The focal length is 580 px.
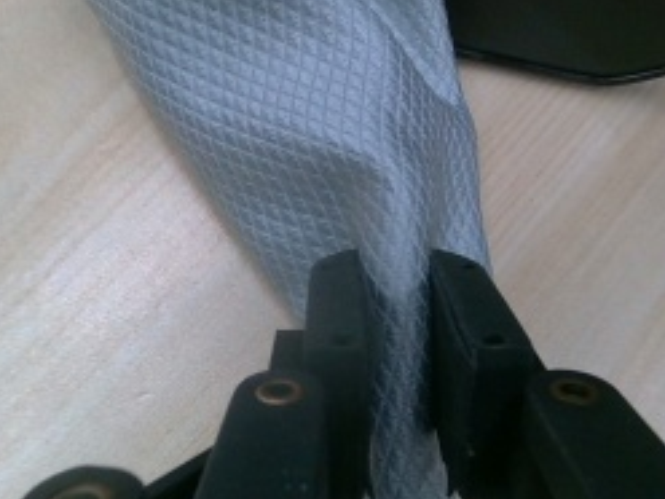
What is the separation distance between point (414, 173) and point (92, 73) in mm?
80

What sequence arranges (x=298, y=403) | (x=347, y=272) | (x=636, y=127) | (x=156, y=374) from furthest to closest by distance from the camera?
(x=636, y=127) → (x=156, y=374) → (x=347, y=272) → (x=298, y=403)

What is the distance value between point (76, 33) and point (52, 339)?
0.224 ft

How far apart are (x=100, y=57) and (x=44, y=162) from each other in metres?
0.027

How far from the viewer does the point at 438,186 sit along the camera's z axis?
100mm

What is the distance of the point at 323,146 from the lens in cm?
9.1

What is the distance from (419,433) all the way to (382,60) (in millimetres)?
60

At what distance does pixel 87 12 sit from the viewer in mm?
133

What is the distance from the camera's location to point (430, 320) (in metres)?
0.092

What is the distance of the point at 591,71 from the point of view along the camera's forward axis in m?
0.142

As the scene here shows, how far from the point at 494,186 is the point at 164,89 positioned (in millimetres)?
78

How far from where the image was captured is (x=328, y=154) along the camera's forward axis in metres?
0.091

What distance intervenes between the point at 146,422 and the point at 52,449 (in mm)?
18

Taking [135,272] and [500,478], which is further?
[135,272]

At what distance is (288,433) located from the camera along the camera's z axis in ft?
0.203

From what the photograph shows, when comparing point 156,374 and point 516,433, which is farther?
point 156,374

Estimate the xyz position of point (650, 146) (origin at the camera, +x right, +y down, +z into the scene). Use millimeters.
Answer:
(81, -26, 148)

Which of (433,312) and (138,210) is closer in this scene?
(433,312)

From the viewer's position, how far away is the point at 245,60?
0.311 feet

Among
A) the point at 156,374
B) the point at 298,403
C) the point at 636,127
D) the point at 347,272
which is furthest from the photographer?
the point at 636,127

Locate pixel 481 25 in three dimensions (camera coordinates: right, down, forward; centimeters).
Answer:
(3.5, -5.2, 13.7)

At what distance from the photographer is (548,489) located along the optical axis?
0.066m

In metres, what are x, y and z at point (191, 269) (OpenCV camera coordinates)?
(-0.029, 0.004, 0.122)
